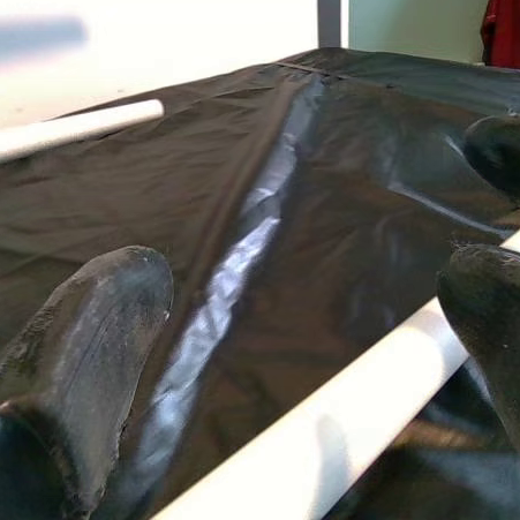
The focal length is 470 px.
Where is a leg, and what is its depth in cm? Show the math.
Position in the image: (358, 416)
Endpoints: (294, 407), (353, 483)
Span in pixels = sqrt((353 - 294)^2 + (483 - 407)^2) = 96 px
Actual span ≈ 3.0 cm
Depth = focal length * actual span / span in pixels = 470 * 3.0 / 96 = 14.7 cm
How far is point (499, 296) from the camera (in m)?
0.081
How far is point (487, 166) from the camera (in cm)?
14.1
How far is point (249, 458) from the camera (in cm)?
14.4
